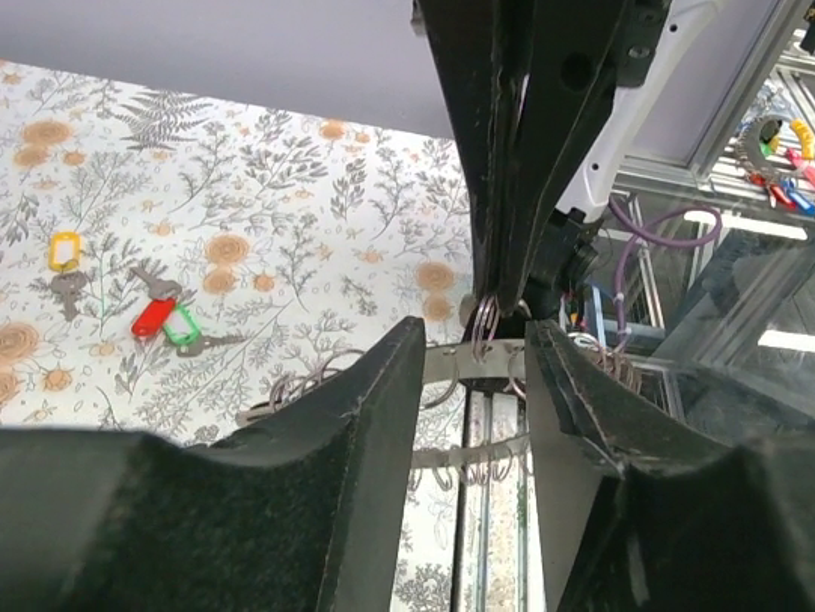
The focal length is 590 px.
### Quick sanity check: is the red key at [155, 314] closer than 70 cm to the end effector tips?
Yes

